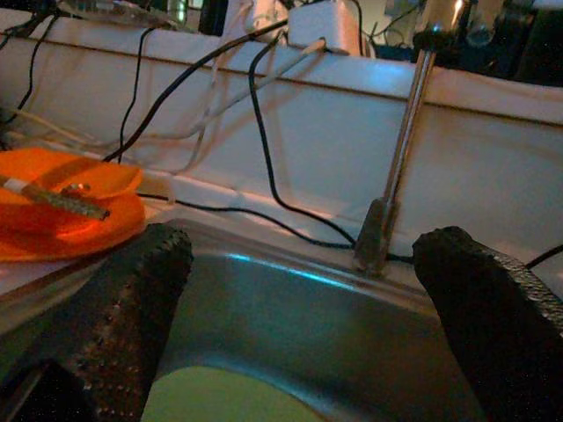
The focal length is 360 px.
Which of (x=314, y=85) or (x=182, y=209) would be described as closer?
(x=314, y=85)

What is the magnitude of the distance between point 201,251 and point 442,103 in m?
0.31

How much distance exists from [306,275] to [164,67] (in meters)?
0.34

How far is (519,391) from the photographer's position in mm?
65

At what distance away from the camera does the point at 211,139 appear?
484 mm

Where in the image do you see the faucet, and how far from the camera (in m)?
[400,158], 0.364 m

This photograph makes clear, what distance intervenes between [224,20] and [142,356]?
0.52 metres

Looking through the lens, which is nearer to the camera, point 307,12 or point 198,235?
point 307,12

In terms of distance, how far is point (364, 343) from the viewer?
1.225 ft

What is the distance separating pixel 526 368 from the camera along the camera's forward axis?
64mm

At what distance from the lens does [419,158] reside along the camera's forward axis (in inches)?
15.77

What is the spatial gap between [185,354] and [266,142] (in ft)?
0.86

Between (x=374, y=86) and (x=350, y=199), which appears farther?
(x=350, y=199)

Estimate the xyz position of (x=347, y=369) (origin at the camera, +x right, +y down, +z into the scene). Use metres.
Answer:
(0.073, 0.182, 0.386)

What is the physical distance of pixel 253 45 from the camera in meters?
0.42

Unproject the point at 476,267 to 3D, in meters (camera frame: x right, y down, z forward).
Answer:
(0.043, 0.014, 0.078)

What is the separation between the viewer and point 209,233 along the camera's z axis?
0.43 m

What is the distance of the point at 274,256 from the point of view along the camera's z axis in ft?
1.34
